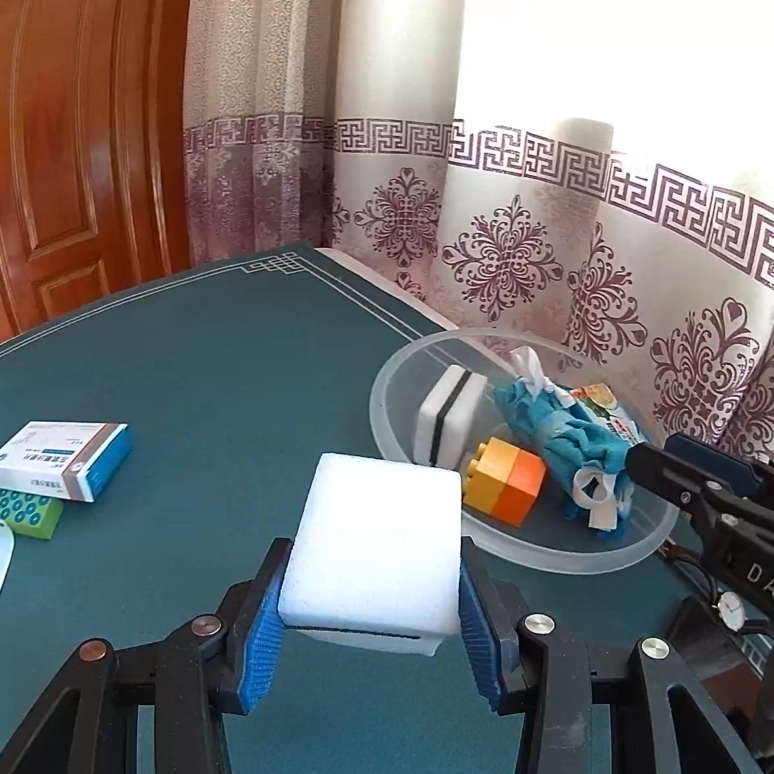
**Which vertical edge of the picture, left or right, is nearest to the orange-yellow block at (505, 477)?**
Right.

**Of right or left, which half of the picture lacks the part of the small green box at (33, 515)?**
Right.

